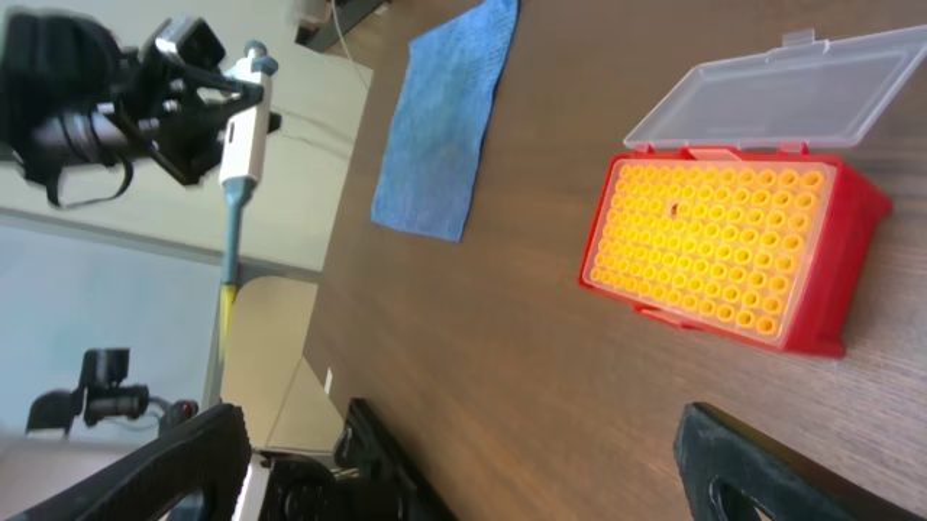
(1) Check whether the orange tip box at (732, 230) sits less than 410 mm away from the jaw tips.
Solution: yep
